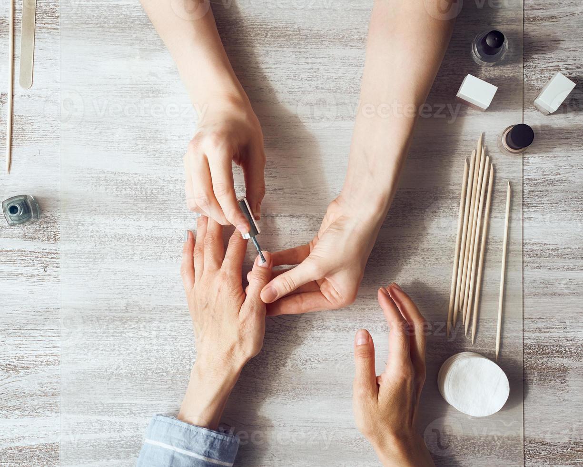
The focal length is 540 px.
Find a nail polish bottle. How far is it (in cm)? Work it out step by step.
Pixel: (489, 47)
Endpoints: (476, 62), (502, 34)
Apparent size = √((502 - 476)² + (62 - 34)²) = 38 px
True size ≈ 3.6 cm
Depth = focal length × true size / apparent size = 540 × 3.6 / 38 = 51.2 cm
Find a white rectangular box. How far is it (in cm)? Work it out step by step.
Pixel: (554, 94)
Endpoints: (539, 111), (567, 77)
Apparent size = √((567 - 539)² + (111 - 77)²) = 44 px
True size ≈ 4.0 cm
Depth = focal length × true size / apparent size = 540 × 4.0 / 44 = 49.1 cm
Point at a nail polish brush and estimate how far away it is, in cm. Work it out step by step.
Pixel: (251, 225)
Endpoints: (241, 197), (263, 262)
Apparent size = √((263 - 241)² + (262 - 197)²) = 69 px
True size ≈ 6.0 cm
Depth = focal length × true size / apparent size = 540 × 6.0 / 69 = 47.0 cm
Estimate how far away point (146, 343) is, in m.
0.520
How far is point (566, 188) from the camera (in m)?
0.516
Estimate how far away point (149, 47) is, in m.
0.521
